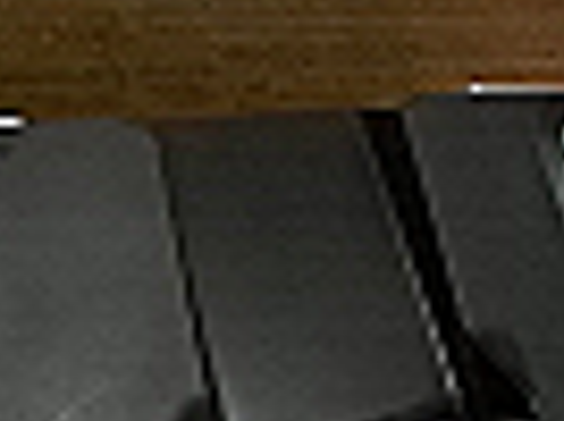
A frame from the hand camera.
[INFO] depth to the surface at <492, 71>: 926 millimeters.
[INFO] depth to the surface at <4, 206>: 469 millimeters.
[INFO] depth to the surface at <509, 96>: 618 millimeters.
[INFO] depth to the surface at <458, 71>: 916 millimeters.
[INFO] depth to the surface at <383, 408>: 534 millimeters.
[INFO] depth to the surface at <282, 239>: 559 millimeters.
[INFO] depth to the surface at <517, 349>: 553 millimeters.
